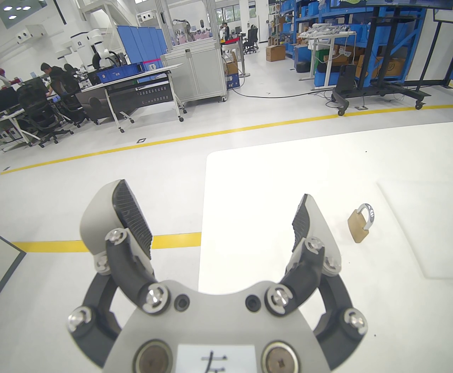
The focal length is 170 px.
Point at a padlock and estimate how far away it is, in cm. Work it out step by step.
Location: (360, 225)
Edges: (350, 215), (369, 228)
Span in pixels = sqrt((369 - 350)^2 + (228 - 215)^2) = 23 px
Real span: about 3.6 cm
Depth = focal length * real span / span in pixels = 170 * 3.6 / 23 = 26.6 cm
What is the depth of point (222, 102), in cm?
288.6
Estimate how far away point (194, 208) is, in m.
1.306
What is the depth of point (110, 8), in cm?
316.9
